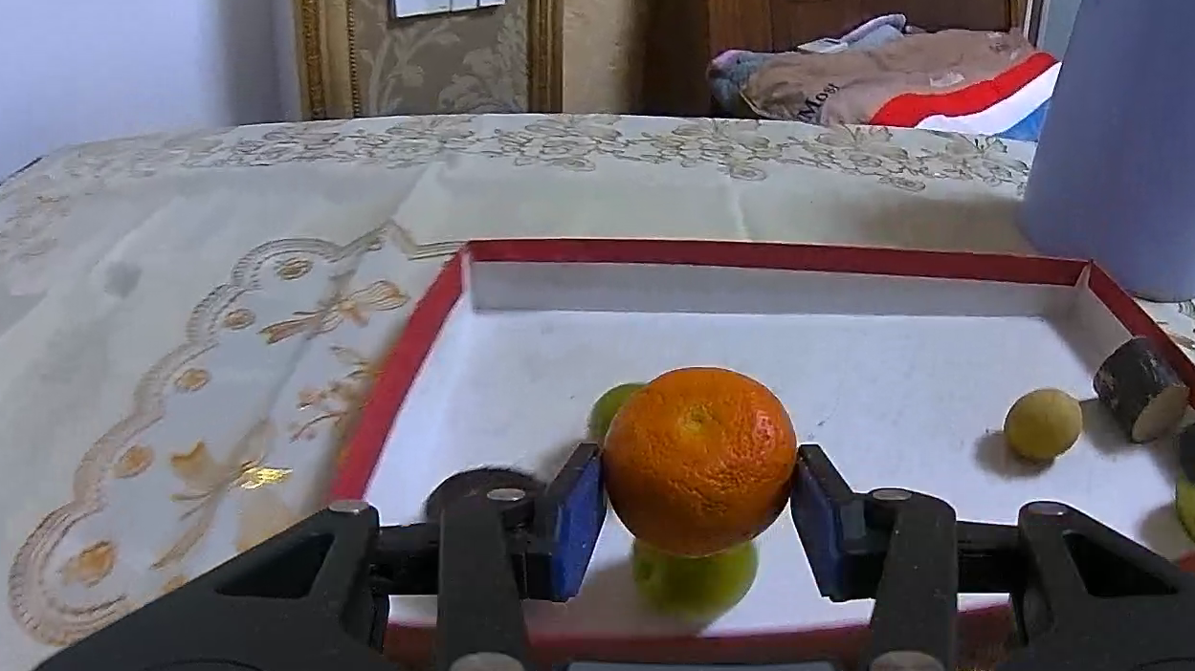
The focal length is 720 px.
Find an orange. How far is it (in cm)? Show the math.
Location: (702, 444)
Opposite edges: (603, 454), (792, 469)
Size in the image = √((792 − 603)² + (469 − 454)²) = 190 px
Actual size ≈ 3.8 cm
Depth = focal length × actual size / size in the image = 720 × 3.8 / 190 = 14.4 cm
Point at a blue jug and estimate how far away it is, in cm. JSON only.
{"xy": [1154, 134], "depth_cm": 36.1}
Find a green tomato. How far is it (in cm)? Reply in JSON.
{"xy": [681, 587], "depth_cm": 17.6}
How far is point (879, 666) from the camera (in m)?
0.061
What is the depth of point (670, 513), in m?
0.134
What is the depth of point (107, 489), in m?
0.194
